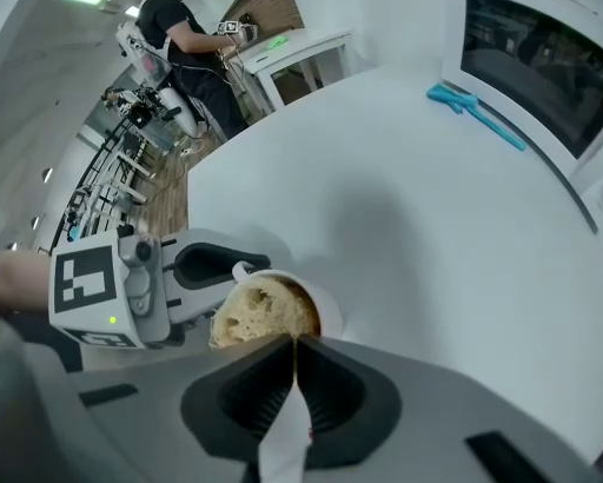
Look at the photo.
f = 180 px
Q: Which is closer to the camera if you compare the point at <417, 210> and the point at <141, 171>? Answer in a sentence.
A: That's the point at <417, 210>.
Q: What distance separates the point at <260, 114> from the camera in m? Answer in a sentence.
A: The point at <260, 114> sits about 1.795 m away.
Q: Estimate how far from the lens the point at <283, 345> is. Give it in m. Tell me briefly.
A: 0.092 m from the camera.
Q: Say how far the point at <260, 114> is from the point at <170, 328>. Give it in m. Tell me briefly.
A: Around 2.312 m, point to point.
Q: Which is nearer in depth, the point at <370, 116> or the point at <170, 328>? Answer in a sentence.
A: Pretty sure it's the point at <170, 328>.
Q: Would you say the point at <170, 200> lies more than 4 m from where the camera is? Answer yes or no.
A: No
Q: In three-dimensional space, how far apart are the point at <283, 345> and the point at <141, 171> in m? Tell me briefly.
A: Approximately 3.863 m.
